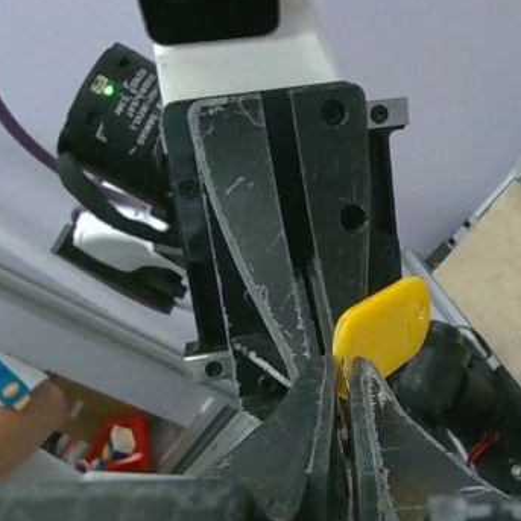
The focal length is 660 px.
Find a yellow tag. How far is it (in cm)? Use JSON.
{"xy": [380, 328], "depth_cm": 15.7}
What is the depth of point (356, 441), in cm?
9.6
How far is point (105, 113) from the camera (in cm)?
26.4
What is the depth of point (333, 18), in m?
0.71
